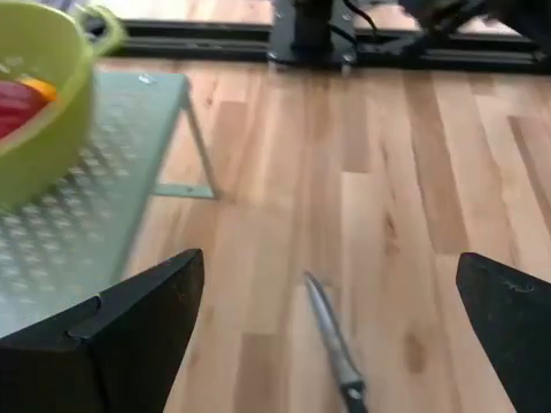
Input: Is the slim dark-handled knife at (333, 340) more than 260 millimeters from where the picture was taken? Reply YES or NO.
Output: YES
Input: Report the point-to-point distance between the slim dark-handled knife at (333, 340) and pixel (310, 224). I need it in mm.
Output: 124
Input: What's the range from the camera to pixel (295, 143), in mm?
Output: 468
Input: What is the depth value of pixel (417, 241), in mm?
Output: 379
